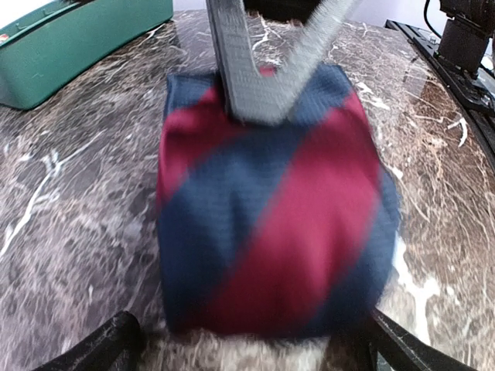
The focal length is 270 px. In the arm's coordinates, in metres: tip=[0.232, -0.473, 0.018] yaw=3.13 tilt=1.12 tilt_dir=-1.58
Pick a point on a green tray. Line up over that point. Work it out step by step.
Green tray: at (60, 39)
Where the gripper would land: (247, 327)
Gap right in the picture ≈ -0.188 m
Gap up in the picture ≈ 0.231 m
Picture right, in the arm's axes = (cos(yaw), sin(yaw)) = (cos(3.13), sin(3.13)) = (-1.000, 0.012)
Picture up, in the arm's axes = (-sin(yaw), cos(yaw)) = (-0.012, -1.000)
Move = gap right × picture right + gap up × picture up = -0.188 × (-1.000, 0.012) + 0.231 × (-0.012, -1.000) = (0.185, -0.233) m
Target = tip + move = (0.232, -0.473) + (0.185, -0.233) = (0.417, -0.706) m
Distance to move = √(0.185² + (-0.233)²) = 0.298 m
Lined up already (within 0.02 m)? 0.298 ≥ 0.02, so no
